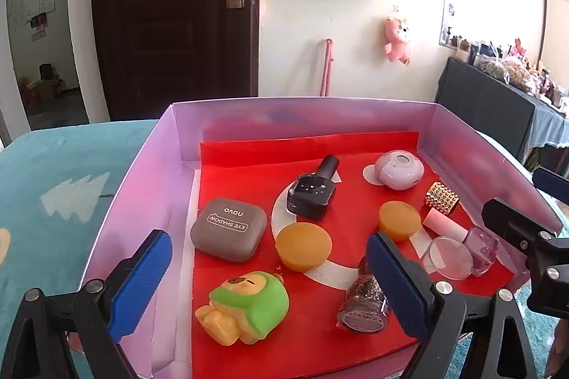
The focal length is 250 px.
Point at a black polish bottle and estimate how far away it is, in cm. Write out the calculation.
Pixel: (313, 195)
Edge pixels: (298, 178), (334, 193)
Apparent size = √((334 − 298)² + (193 − 178)²) = 39 px
Actual size ≈ 3.2 cm
Depth = focal length × actual size ÷ apparent size = 250 × 3.2 ÷ 39 = 20.5 cm
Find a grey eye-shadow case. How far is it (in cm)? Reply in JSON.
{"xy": [229, 229], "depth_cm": 16.6}
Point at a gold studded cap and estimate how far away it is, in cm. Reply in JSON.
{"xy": [442, 199], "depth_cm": 18.2}
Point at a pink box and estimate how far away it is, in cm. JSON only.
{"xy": [135, 189], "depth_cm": 14.1}
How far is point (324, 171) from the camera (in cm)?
22.3
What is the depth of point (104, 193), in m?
0.21
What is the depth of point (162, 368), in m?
0.10
